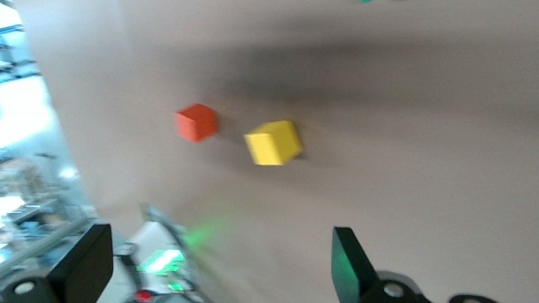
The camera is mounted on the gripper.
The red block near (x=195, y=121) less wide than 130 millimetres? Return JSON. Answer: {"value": true}
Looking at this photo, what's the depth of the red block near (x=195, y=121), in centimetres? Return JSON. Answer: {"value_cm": 65.5}
